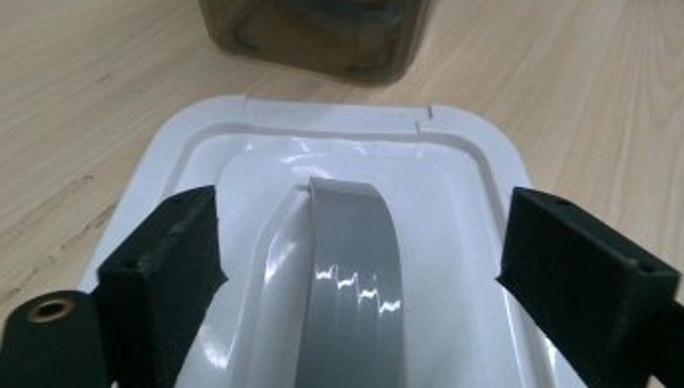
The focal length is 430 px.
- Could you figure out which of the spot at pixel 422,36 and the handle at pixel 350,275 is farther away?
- The spot at pixel 422,36.
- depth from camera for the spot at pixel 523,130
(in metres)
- 0.228 m.
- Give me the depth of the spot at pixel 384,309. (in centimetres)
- 11.3 cm.
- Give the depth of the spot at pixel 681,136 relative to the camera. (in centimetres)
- 23.0 cm.
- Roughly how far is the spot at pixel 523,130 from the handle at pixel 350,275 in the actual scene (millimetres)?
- 154 mm.
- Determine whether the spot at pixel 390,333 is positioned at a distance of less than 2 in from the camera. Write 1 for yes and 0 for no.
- 0
